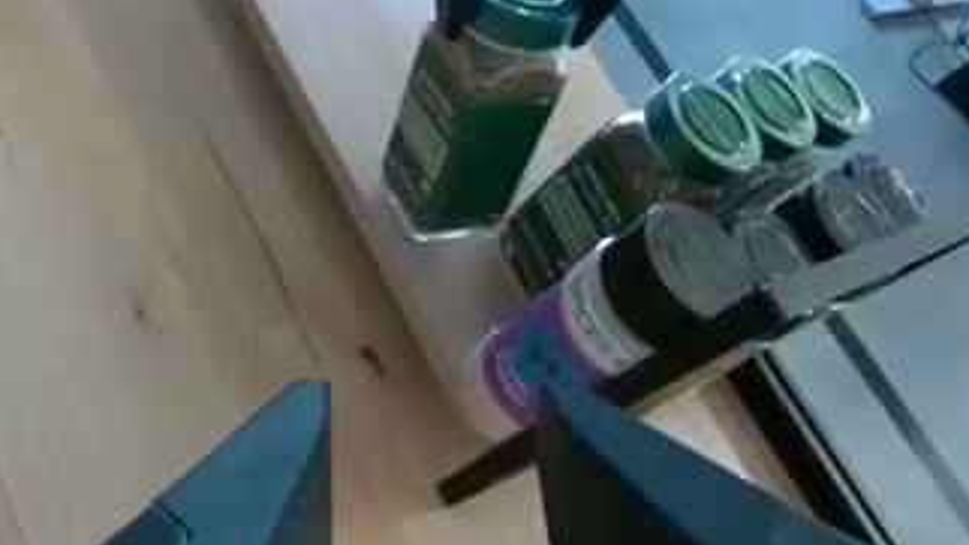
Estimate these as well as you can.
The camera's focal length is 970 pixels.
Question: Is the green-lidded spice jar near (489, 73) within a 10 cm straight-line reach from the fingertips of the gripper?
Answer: No.

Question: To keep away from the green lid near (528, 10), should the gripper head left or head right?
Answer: Left.

